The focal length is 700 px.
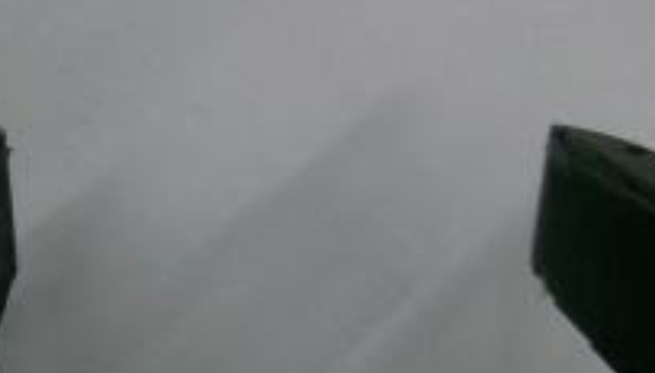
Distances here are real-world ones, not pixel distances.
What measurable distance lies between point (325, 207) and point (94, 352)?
47 millimetres

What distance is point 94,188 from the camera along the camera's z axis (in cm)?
12.0

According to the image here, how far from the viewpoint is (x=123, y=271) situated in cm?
11.7

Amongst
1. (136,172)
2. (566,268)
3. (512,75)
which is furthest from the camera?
(512,75)

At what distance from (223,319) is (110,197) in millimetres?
29

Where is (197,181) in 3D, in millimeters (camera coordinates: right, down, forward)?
(-24, -1, 124)

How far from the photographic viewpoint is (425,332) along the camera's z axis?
0.412 feet

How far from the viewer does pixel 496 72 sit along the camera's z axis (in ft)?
0.477

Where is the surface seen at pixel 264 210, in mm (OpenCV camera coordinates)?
(-12, 4, 126)

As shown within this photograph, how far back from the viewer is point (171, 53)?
131 millimetres

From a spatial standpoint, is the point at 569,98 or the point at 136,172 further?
the point at 569,98

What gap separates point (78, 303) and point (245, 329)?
1.11 inches

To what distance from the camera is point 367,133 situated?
0.135m

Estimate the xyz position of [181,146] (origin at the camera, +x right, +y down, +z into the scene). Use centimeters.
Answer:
(-2.7, -0.7, 12.6)

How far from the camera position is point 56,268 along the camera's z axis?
0.114 metres

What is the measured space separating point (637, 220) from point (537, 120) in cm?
6.2

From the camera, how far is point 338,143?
0.133m

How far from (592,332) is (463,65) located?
2.53 inches

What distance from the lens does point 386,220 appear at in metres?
0.130

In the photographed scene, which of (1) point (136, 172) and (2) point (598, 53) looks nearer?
(1) point (136, 172)

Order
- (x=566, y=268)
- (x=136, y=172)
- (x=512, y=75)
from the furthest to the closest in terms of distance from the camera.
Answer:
(x=512, y=75) > (x=136, y=172) > (x=566, y=268)

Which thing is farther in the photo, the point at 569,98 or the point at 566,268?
the point at 569,98

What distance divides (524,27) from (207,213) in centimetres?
7.7
